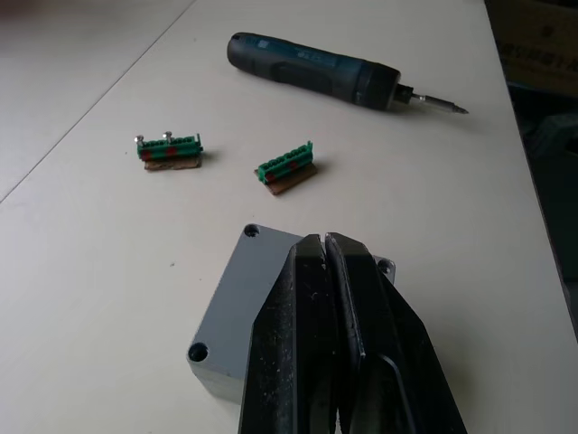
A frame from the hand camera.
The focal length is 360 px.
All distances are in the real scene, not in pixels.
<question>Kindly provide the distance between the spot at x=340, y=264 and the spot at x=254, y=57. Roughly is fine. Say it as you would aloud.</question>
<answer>thirty-one centimetres</answer>
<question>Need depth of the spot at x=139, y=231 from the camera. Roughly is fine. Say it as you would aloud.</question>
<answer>twenty-four centimetres</answer>
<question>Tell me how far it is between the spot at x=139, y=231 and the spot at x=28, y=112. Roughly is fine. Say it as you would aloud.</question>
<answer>eighteen centimetres</answer>
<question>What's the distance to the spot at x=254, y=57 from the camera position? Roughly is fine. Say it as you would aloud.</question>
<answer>thirty-four centimetres</answer>
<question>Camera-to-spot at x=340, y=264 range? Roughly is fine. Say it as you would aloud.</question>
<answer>eight centimetres</answer>
